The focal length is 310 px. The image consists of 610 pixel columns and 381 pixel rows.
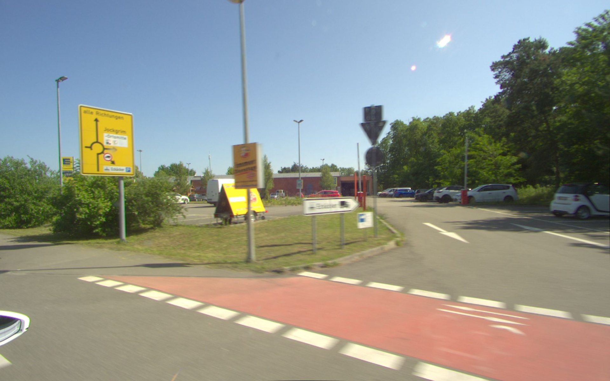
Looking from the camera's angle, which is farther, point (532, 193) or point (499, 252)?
point (532, 193)

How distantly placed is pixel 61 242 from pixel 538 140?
106ft

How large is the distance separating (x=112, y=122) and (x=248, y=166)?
6.80 metres

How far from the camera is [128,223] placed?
13.8 m

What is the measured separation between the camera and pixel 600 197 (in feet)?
43.8

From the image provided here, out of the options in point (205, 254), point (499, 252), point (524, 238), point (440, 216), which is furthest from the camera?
point (440, 216)

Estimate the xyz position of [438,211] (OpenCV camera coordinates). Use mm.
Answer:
(7754, 864, 18164)

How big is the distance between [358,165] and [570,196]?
1210 centimetres

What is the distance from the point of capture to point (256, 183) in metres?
7.10

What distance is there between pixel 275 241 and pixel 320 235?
5.48 ft

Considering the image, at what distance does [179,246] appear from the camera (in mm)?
10246

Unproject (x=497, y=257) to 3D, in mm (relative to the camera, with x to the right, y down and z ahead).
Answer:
(4463, 1355, 7247)

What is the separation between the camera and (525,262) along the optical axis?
6.69 m

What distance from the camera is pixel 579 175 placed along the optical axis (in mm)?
23060

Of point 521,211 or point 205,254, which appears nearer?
point 205,254

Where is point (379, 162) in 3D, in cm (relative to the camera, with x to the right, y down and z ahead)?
(224, -99, 944)

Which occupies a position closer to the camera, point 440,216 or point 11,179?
point 440,216

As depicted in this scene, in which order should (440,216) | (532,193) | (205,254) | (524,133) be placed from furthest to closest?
1. (532,193)
2. (524,133)
3. (440,216)
4. (205,254)

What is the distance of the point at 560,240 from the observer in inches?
362

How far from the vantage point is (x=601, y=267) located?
20.4 ft

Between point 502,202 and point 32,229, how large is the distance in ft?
92.8

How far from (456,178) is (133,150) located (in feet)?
166

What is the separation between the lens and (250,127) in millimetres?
7255
